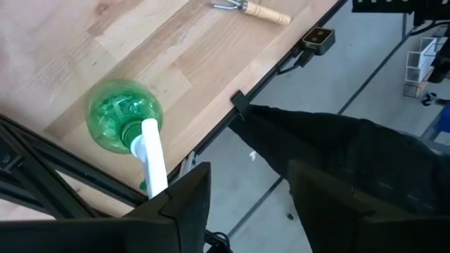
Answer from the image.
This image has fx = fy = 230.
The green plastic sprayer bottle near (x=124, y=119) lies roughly 0.183 metres from the fingertips.
